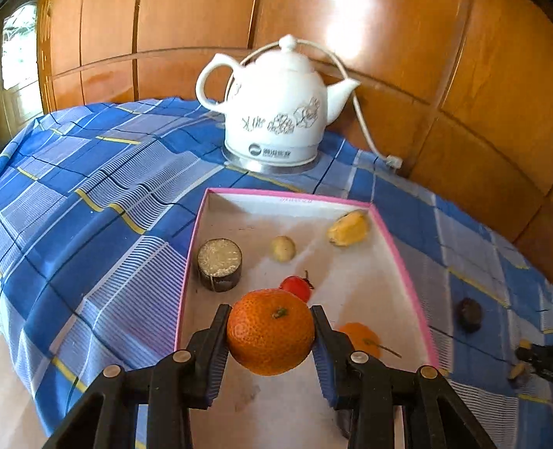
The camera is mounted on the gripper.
From the camera, point 188,127 is more distant than point 297,254 by 16.1 cm.
The distance from the camera to point 360,218 is 23.9 cm.
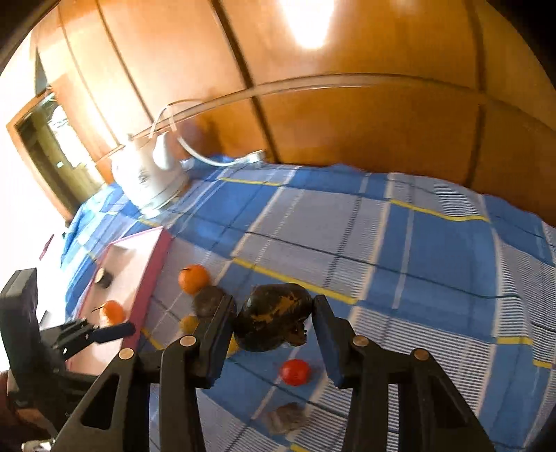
From the camera, point 191,211 is more distant than point 353,347 by 31.7 cm.
The distance from the camera to point 327,321 is 9.3 cm.
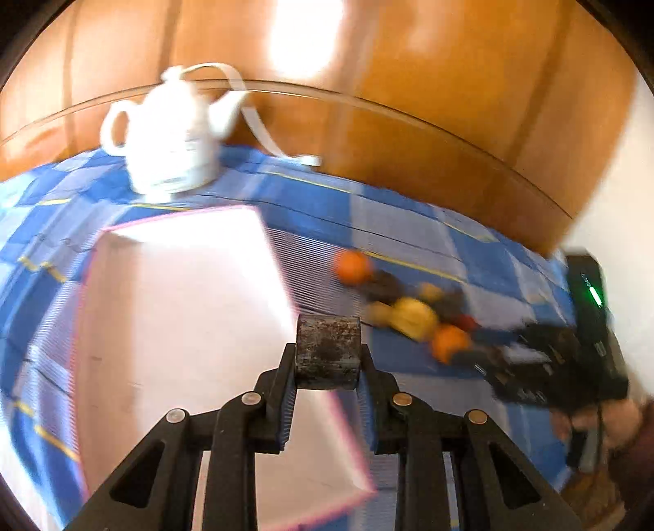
From the camera, point 364,189 is more distant than point 418,377 by 23.3 cm.
The distance from the camera to point 451,327 is 23.2 cm.
